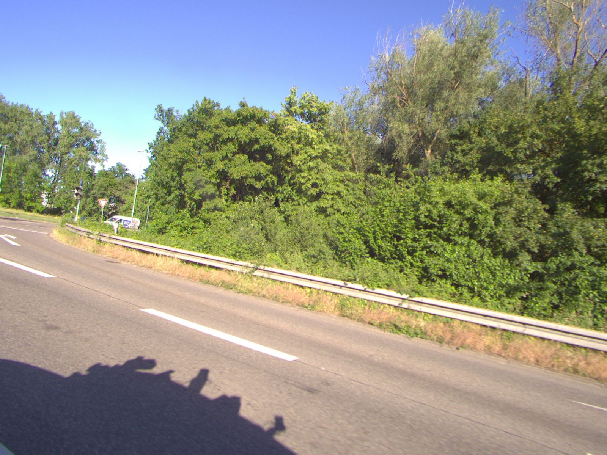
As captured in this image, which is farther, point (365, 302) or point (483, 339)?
point (365, 302)

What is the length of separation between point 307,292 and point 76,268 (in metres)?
6.24

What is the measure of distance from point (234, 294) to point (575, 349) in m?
7.43

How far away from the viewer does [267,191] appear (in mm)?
26924

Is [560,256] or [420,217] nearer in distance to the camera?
[560,256]

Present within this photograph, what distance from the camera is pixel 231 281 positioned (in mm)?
10328

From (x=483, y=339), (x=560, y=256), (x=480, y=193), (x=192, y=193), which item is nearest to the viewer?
(x=483, y=339)

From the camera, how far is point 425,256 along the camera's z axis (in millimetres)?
11937

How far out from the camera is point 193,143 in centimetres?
2692

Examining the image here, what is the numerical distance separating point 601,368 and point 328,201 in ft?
72.1

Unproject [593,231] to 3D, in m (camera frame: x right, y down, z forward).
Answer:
(7.69, 0.09, 10.26)

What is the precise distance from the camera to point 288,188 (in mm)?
26490

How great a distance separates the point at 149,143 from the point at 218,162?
12.1 meters

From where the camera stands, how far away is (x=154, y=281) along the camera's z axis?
9.98m

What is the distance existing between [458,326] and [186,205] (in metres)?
23.6

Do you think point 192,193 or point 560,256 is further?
point 192,193

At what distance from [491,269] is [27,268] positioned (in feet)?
40.3

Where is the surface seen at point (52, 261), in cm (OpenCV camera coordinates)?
(-737, 94, 1068)

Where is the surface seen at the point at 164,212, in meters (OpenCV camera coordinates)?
(-10.34, -1.07, 27.50)

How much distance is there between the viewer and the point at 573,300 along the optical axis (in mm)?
9958

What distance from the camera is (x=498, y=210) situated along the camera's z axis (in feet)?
37.0

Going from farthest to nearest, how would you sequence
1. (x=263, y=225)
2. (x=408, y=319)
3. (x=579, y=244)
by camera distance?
(x=263, y=225), (x=579, y=244), (x=408, y=319)

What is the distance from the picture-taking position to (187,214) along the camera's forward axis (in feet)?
83.5
